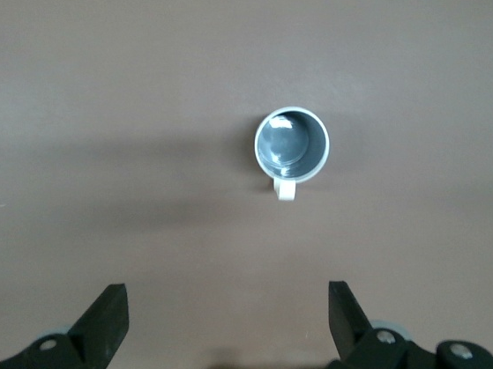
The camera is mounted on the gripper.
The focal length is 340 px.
[request] Compute the left/right, up/down and forward/back components of the move to the cup near <290, 138>, in the hand frame.
[reply] Move 6.7 cm to the right, 5.9 cm up and 30.6 cm forward.
